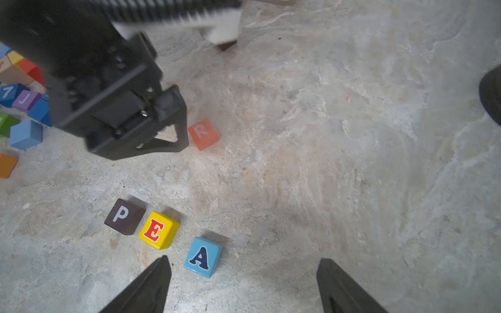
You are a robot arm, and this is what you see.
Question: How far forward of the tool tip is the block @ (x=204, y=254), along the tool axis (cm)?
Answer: 6 cm from the fingertips.

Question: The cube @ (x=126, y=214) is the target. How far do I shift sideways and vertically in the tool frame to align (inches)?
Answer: The gripper should go 5 in left and 2 in down.

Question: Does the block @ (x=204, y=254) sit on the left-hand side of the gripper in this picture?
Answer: Yep

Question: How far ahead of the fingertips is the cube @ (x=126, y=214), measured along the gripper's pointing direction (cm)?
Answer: 9 cm or so.

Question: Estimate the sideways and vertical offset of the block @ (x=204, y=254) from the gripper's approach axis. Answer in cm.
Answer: You'd move 4 cm left and 7 cm down.

